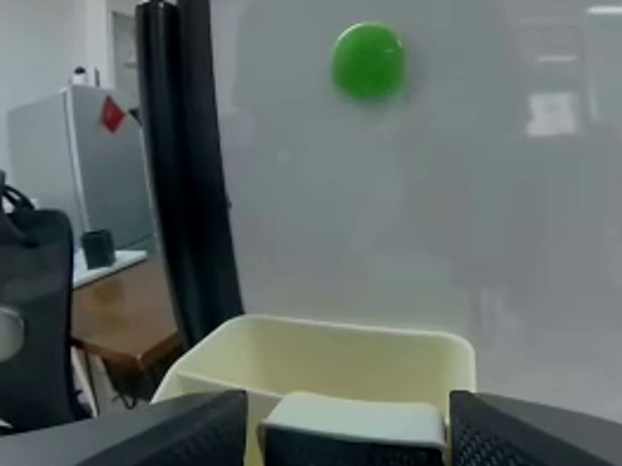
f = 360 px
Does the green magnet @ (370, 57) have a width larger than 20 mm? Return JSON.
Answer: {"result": true}
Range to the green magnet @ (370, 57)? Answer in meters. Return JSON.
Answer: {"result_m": 0.148}
